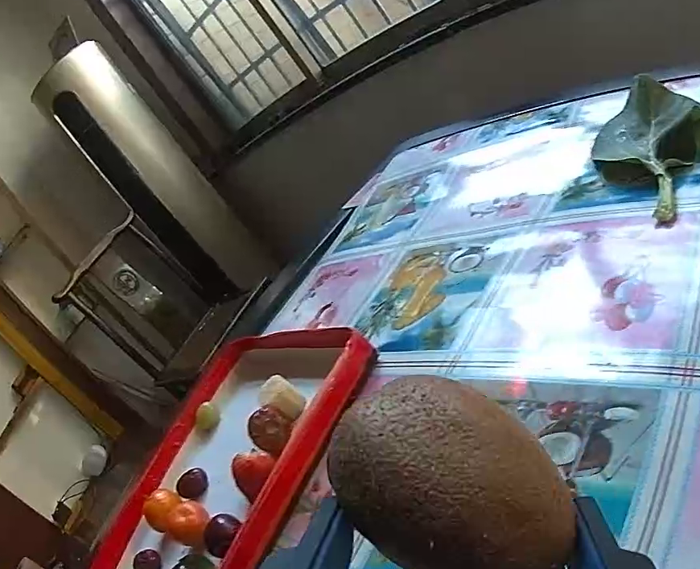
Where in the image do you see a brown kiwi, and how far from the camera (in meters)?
[454, 487], 0.091 meters

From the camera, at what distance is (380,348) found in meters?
0.364

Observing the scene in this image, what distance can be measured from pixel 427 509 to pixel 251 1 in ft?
6.092

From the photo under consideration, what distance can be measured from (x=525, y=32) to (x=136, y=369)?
1841 mm

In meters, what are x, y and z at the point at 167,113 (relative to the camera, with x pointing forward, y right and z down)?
(2.016, -0.829, -0.780)

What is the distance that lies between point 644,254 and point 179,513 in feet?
1.160

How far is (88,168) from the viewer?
1.827 meters

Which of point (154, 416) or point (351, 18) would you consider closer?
point (351, 18)

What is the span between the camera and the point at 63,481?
1804 millimetres

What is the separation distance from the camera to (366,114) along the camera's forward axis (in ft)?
5.072

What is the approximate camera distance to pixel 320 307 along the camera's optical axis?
489mm

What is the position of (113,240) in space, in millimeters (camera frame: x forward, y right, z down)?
(1697, -882, -198)

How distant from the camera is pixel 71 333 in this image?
1853 millimetres

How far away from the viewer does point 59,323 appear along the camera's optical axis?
5.999 ft

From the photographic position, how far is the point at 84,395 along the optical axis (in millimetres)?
1875

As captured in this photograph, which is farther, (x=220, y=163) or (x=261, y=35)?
(x=220, y=163)

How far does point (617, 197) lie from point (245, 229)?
6.247 feet

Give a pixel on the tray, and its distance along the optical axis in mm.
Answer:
(301, 451), 289 mm
